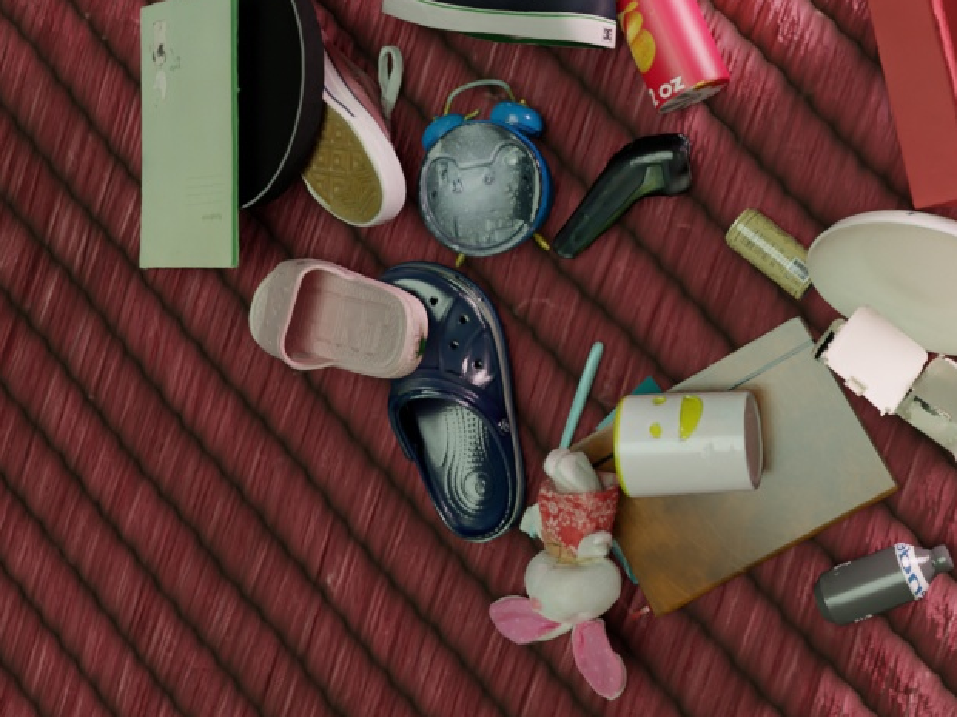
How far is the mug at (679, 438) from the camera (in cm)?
114.2
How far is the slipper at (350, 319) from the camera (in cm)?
122.2
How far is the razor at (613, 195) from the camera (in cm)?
120.4
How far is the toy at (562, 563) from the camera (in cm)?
117.2
